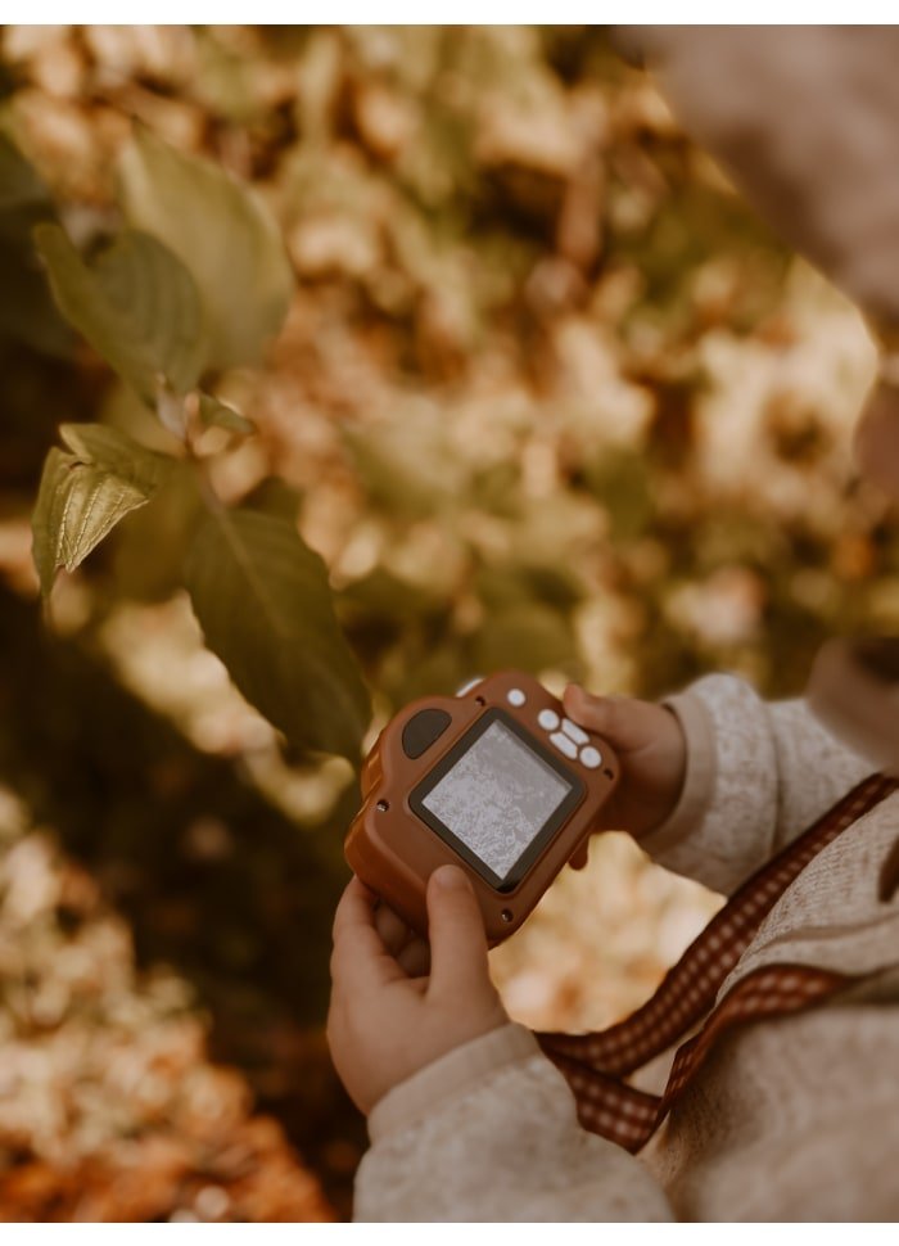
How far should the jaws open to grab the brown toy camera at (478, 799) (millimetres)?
82 mm
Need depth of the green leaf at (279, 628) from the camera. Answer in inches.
18.1 in
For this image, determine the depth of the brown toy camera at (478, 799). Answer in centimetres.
43.5 cm
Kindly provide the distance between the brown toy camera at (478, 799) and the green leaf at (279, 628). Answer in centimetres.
8.5 cm
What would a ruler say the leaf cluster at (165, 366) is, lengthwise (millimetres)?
201 mm
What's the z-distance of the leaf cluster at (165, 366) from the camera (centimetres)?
47.2 cm
